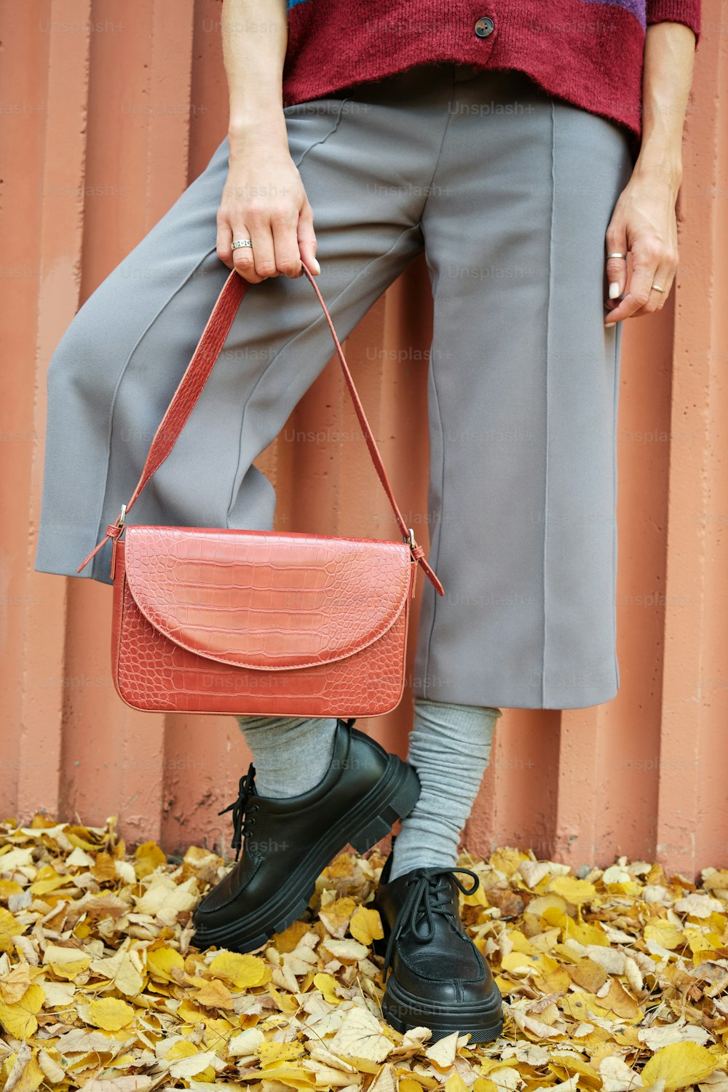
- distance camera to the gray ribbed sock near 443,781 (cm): 100.6
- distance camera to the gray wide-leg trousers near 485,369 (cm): 97.1
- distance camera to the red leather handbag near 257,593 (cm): 85.2
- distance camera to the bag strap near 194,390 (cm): 89.6
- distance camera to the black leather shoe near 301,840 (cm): 97.2
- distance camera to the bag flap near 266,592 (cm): 85.3
